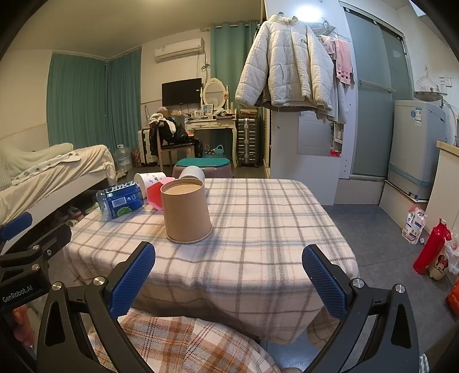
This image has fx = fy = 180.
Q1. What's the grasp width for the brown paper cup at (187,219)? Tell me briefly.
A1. It measures about 7 cm.

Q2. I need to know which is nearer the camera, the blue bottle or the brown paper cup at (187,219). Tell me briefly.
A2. It looks like the brown paper cup is nearer.

